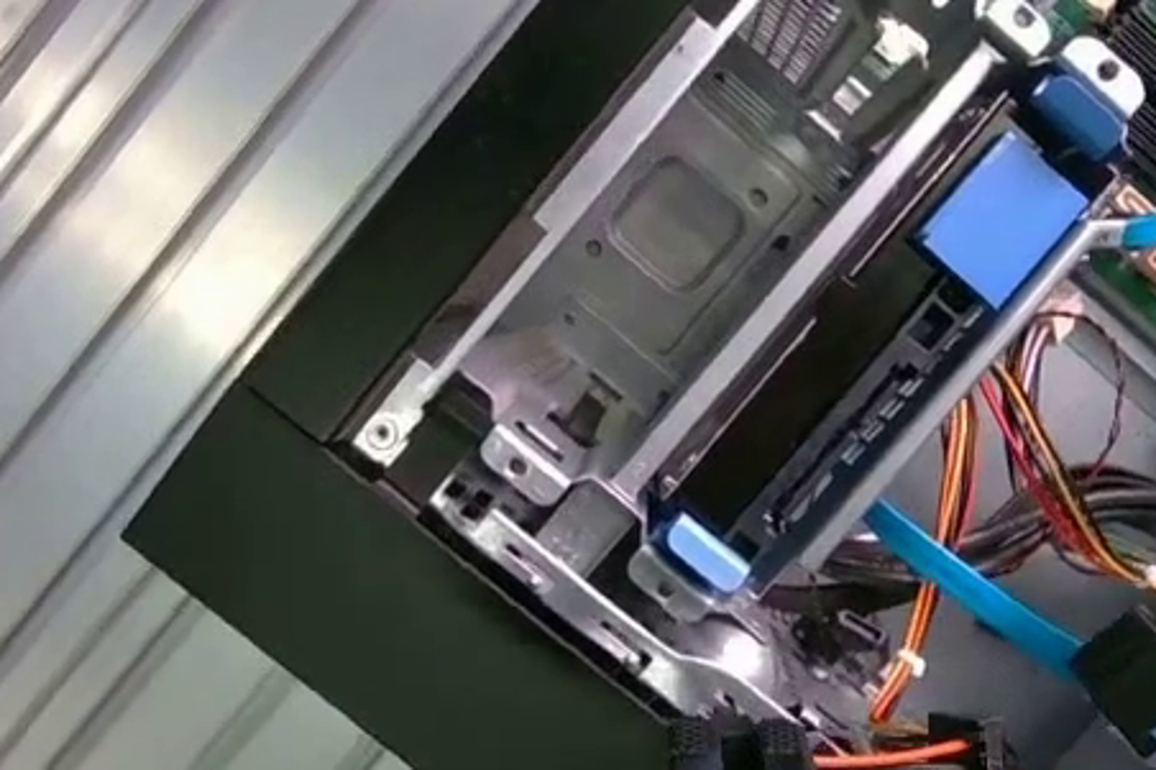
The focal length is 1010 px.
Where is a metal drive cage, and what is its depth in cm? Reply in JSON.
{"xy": [661, 267], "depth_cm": 33.9}
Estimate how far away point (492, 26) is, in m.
0.337
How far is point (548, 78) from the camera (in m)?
0.166
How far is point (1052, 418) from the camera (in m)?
0.339
